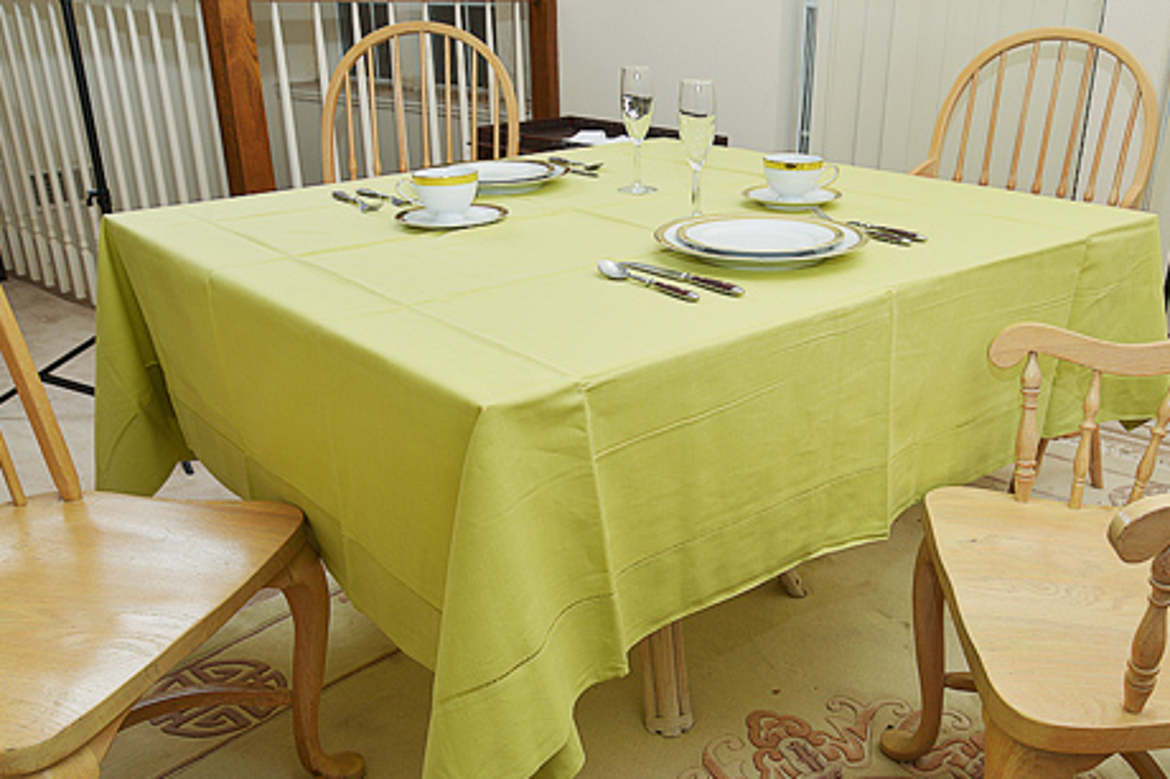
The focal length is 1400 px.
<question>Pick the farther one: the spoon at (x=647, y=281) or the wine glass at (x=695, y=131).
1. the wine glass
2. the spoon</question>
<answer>1. the wine glass</answer>
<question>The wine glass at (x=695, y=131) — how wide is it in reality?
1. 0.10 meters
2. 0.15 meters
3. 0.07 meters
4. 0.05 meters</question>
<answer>4. 0.05 meters</answer>
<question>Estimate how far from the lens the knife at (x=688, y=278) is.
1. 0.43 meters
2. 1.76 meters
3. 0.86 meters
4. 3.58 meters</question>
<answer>2. 1.76 meters</answer>
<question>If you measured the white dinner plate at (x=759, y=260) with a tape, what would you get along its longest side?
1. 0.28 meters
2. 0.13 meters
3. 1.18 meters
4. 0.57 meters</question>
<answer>1. 0.28 meters</answer>
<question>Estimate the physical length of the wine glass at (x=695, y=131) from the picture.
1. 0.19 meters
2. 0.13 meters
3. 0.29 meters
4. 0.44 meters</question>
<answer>1. 0.19 meters</answer>
